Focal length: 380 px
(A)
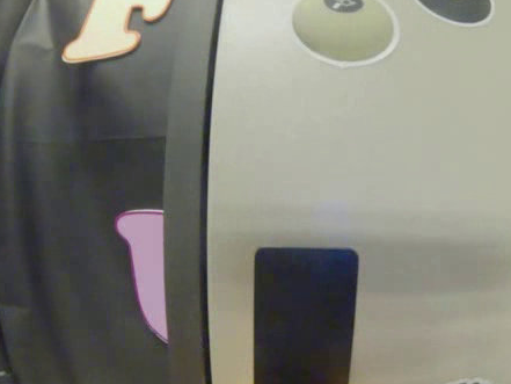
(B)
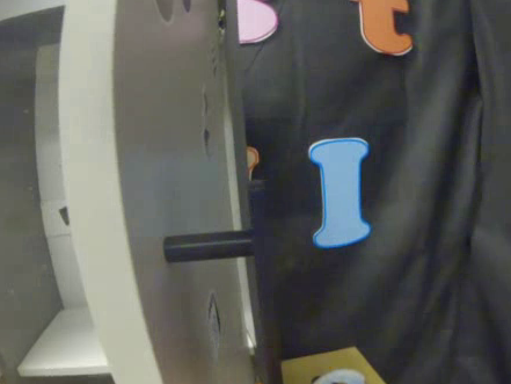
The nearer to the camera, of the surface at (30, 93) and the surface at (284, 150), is the surface at (30, 93).
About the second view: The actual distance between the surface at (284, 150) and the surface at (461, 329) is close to 839mm.
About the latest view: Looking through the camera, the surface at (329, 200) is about 962mm away.
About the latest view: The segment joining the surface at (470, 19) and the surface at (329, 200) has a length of 776mm.
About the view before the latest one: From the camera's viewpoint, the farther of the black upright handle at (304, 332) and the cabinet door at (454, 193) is the cabinet door.
